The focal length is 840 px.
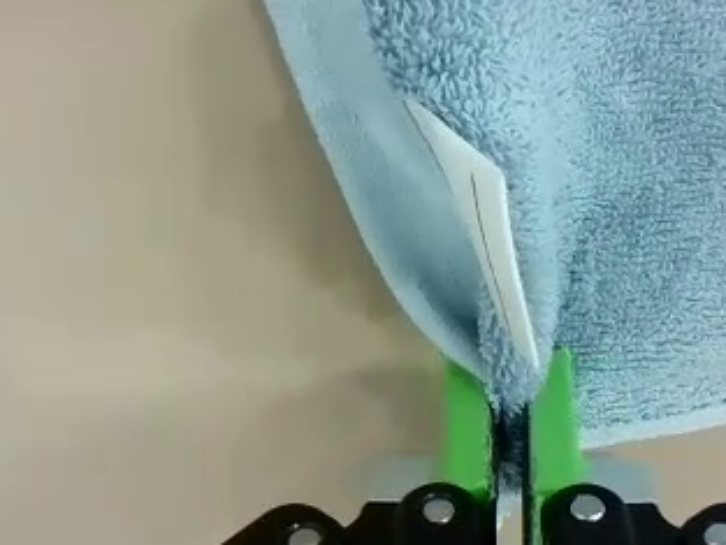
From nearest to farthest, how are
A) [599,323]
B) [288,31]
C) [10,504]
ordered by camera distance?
1. [288,31]
2. [599,323]
3. [10,504]

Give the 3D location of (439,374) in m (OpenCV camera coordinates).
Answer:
(0.014, 0.019, 0.156)

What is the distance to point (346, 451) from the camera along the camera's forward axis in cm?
16.4

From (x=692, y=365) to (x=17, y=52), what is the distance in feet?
0.427

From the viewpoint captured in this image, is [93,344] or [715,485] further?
[715,485]

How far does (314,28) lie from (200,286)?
0.166 ft

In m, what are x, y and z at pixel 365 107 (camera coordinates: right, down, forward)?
(0.000, -0.024, 0.122)

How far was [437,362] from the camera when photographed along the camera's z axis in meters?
0.155

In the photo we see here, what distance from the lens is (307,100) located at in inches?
4.87

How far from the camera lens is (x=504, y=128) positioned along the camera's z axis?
0.121m

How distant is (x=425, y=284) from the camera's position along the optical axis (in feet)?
0.442

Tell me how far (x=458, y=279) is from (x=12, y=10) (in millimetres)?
83

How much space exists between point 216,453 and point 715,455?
0.341 feet

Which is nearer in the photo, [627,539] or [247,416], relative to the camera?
[627,539]

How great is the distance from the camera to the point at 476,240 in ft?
0.411

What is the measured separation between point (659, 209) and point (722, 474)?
0.075 metres

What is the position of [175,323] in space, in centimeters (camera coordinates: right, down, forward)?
(-3.4, 0.9, 14.8)

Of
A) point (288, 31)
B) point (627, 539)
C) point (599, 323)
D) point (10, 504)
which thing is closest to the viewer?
point (627, 539)

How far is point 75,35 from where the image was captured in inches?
4.82

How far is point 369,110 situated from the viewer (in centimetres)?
12.2

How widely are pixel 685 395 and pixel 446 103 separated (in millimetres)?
77

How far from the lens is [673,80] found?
12.2 cm

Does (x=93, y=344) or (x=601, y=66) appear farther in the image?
(x=93, y=344)
